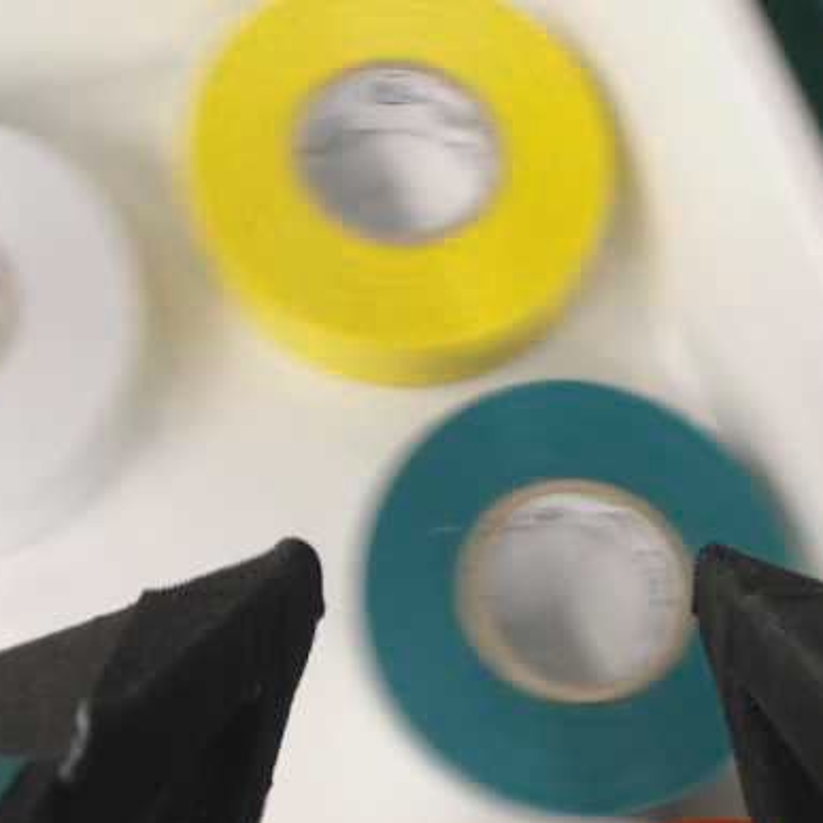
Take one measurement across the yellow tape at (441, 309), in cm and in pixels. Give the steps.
Physical span ~ 7.5 cm
Opposite edges: (192, 192), (611, 192)
Span in the image = 611 - 192 = 419 px
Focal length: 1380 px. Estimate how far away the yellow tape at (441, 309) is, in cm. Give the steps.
Depth = focal length * physical span / span in the image = 1380 * 7.5 / 419 = 24.7 cm
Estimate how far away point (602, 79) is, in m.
0.265
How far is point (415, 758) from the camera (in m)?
0.237
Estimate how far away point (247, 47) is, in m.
0.251
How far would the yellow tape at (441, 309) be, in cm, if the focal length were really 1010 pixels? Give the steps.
Depth = focal length * physical span / span in the image = 1010 * 7.5 / 419 = 18.1 cm
